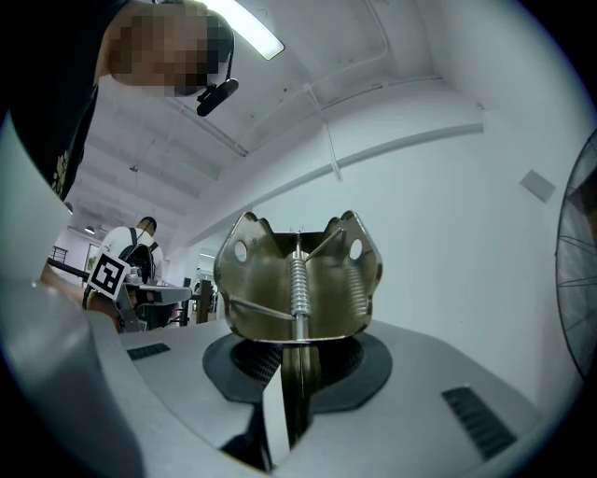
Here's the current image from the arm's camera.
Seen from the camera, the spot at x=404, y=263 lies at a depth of 2 ft.
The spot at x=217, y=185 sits 9 ft from the camera.
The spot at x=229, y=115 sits 5 ft from the camera.
